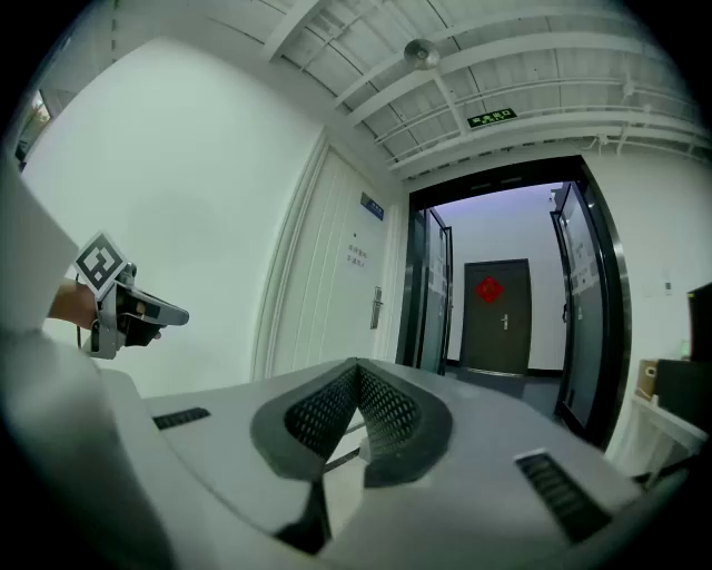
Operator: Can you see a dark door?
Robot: Yes.
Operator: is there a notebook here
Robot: No.
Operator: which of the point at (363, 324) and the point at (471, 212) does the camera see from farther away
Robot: The point at (471, 212).
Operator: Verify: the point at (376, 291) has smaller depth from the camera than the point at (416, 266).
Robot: Yes.
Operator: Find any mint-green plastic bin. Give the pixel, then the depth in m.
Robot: No mint-green plastic bin in this image.
